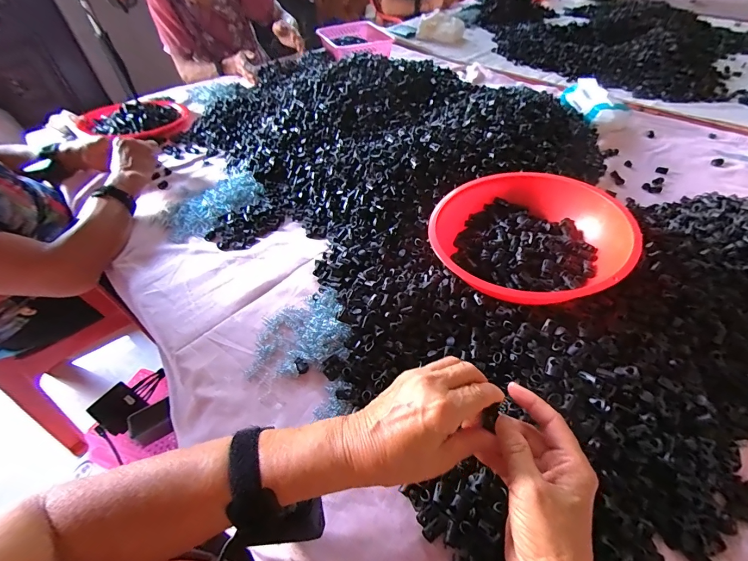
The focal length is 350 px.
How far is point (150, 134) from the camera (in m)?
0.880
